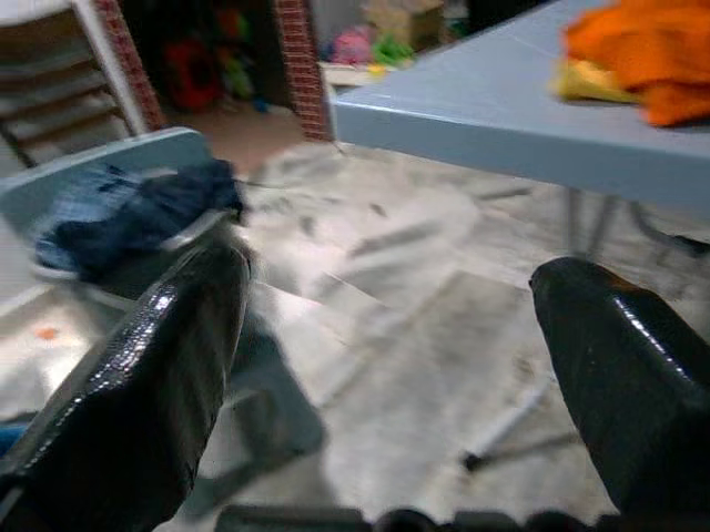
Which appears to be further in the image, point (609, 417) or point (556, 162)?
point (556, 162)

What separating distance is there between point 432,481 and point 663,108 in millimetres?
781

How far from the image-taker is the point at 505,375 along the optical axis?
3.480 feet

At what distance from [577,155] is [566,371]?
30.8 centimetres

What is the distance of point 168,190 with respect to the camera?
755mm

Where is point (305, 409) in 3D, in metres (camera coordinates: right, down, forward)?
(-0.107, 0.313, 0.939)

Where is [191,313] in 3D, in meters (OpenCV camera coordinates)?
(-0.027, 0.008, 0.072)

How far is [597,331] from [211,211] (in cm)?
68.7

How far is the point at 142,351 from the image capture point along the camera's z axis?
0.063 meters

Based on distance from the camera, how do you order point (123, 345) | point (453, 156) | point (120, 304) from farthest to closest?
point (120, 304) > point (453, 156) > point (123, 345)

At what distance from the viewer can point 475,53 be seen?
593 mm

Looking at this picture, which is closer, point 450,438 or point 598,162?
point 598,162

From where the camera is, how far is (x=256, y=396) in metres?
1.116

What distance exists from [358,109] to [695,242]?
2.104 ft

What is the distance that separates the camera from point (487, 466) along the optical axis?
2.912 feet

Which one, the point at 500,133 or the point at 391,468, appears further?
the point at 391,468

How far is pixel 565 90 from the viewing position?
0.398 m

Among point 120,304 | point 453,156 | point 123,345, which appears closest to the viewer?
point 123,345

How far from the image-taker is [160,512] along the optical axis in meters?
0.066

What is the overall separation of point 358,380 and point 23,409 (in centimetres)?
91.2

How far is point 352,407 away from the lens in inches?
41.28

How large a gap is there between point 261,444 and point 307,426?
0.137 meters

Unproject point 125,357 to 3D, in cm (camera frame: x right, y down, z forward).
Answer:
(-3.2, 1.3, 6.2)
